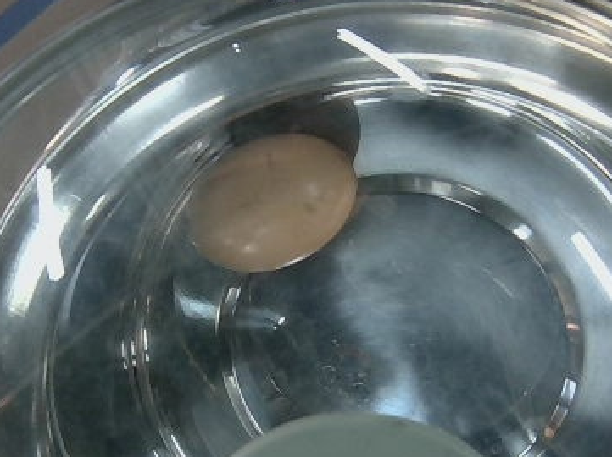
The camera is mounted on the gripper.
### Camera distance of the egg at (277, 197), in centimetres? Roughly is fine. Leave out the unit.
25

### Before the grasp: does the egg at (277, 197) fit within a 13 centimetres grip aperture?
Yes

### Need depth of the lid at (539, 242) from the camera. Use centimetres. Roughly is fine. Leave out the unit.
27

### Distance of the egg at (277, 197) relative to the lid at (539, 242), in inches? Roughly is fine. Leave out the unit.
4

